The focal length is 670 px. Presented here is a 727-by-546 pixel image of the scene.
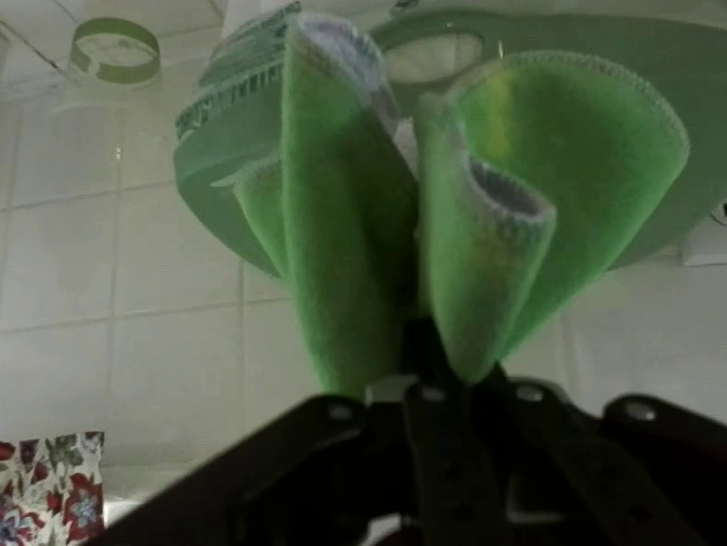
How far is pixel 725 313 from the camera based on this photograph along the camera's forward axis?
0.43 meters

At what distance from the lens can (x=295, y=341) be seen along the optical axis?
19.15 inches

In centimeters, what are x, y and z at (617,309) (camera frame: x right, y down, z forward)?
(16.3, 2.4, 44.1)

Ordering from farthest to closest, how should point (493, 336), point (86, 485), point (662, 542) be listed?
point (86, 485), point (493, 336), point (662, 542)

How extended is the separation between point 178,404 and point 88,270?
14.2 cm

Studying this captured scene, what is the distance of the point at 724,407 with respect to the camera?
410 millimetres

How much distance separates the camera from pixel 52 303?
539mm

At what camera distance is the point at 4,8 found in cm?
50.4

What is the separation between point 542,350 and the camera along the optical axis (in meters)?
0.44

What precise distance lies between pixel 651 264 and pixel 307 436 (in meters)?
0.39

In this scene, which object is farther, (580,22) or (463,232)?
(580,22)

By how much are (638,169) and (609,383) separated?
0.30 m

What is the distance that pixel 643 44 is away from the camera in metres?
0.25

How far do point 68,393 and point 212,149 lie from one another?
1.077ft

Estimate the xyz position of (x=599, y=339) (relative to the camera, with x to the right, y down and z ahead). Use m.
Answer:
(0.151, 0.043, 0.438)

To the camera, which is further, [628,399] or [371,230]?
[371,230]

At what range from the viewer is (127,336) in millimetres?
515

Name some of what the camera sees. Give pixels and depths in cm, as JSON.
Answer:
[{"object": "green cloth", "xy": [482, 266], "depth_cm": 13.7}]
